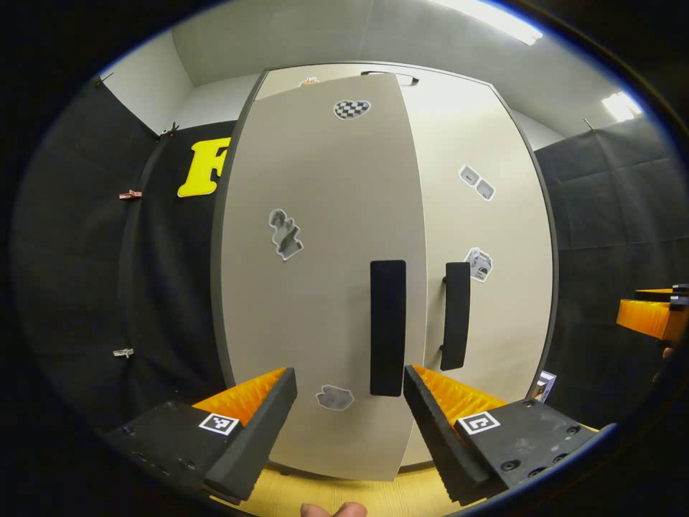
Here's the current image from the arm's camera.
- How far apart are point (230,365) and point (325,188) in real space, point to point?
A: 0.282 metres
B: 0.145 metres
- A
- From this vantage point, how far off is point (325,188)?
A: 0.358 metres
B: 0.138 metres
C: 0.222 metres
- C
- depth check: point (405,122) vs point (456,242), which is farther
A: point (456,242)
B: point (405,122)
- A
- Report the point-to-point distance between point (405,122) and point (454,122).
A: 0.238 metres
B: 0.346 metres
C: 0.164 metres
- C
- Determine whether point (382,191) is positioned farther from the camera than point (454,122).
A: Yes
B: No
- B
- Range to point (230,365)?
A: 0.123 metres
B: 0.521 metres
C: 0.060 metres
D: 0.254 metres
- D
